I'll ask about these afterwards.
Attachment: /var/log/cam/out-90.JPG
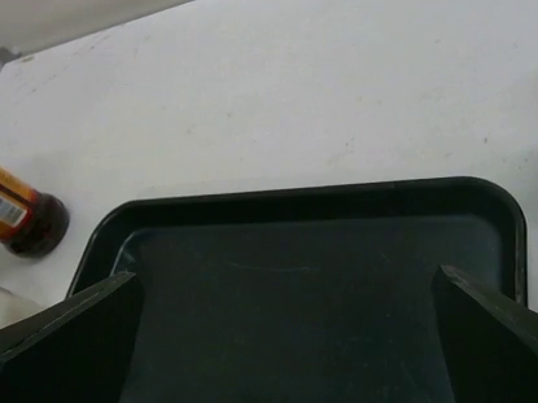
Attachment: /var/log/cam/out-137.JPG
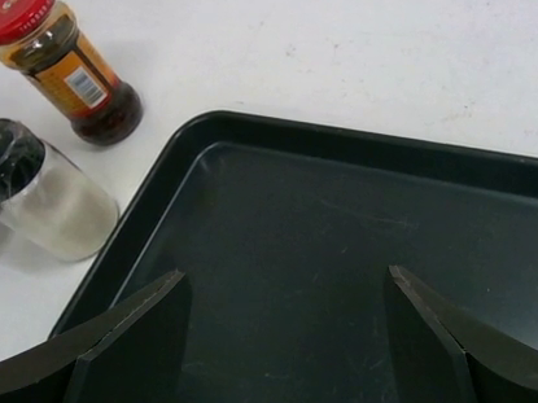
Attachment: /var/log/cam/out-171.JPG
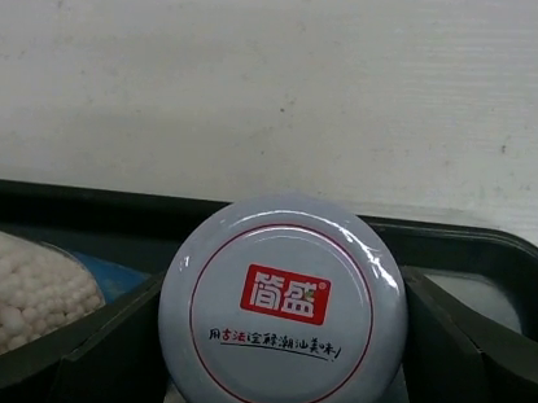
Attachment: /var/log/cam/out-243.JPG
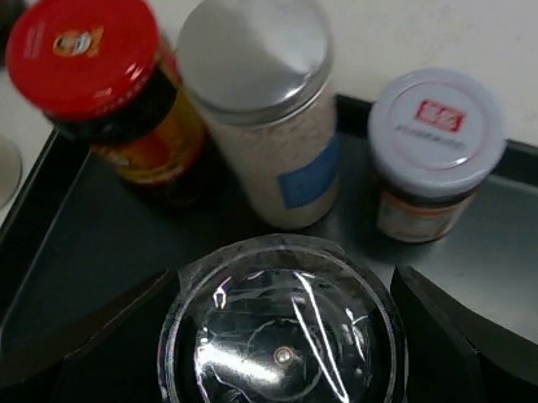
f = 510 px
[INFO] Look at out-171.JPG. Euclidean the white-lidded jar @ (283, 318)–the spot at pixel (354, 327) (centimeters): 1.7
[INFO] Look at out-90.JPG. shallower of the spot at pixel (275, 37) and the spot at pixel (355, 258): spot at pixel (355, 258)
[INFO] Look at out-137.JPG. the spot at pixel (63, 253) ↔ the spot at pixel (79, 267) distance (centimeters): 1.8
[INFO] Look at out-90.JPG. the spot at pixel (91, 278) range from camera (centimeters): 43.0
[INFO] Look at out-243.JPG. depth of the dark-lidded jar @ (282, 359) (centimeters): 12.0
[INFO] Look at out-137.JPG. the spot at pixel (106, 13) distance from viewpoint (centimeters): 61.3
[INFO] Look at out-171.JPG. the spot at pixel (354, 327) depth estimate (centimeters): 11.9
